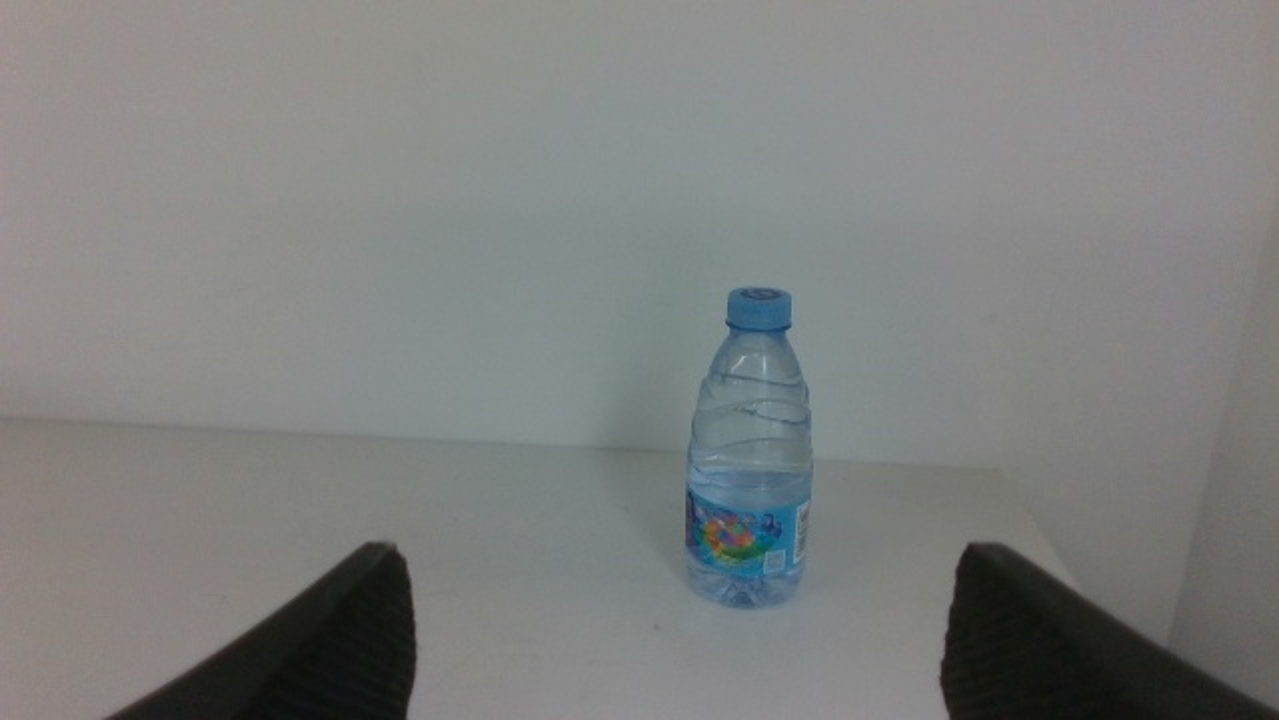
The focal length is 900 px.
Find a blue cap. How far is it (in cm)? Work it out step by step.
Location: (756, 303)
Opposite edges: (728, 310), (790, 310)
Span in pixels = 790 − 728 = 62 px
Actual span ≈ 3.0 cm
Depth = focal length × actual span ÷ span in pixels = 900 × 3.0 ÷ 62 = 43.5 cm
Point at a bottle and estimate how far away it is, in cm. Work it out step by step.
Location: (748, 497)
Opposite edges: (743, 607), (758, 289)
Span in pixels = √((758 − 743)² + (607 − 289)²) = 318 px
Actual span ≈ 16.9 cm
Depth = focal length × actual span ÷ span in pixels = 900 × 16.9 ÷ 318 = 47.8 cm
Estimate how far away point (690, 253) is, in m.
0.628
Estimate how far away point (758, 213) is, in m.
0.614
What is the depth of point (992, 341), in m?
0.630
